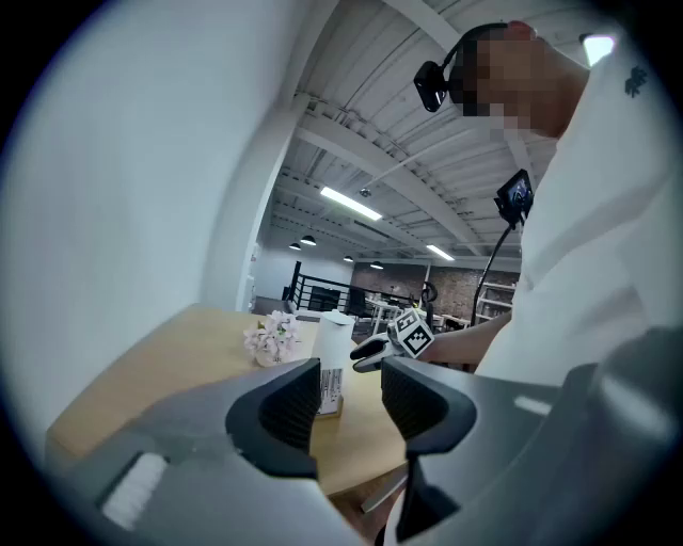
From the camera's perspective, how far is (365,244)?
4.710 m

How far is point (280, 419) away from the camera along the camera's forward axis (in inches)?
2.41

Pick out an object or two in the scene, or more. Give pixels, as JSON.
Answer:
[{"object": "card", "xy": [329, 389]}]

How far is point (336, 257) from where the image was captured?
4.630m

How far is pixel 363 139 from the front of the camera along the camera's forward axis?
5.591 feet

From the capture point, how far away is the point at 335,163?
2.359 m

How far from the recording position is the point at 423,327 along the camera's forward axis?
0.346m

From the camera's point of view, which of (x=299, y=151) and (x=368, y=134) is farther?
(x=299, y=151)

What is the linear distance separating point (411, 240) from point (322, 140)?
11.099 ft

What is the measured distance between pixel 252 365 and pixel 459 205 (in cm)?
371.0

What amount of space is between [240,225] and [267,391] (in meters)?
1.350

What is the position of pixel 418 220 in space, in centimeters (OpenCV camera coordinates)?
(175.3, -128.0, 346.1)

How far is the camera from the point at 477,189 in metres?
2.017

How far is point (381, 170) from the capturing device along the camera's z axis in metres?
1.867

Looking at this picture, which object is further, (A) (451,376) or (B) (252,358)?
(B) (252,358)

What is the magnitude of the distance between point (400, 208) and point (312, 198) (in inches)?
78.16

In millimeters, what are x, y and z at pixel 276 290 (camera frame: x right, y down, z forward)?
(-1889, 447, 4365)

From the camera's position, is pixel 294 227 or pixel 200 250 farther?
pixel 294 227
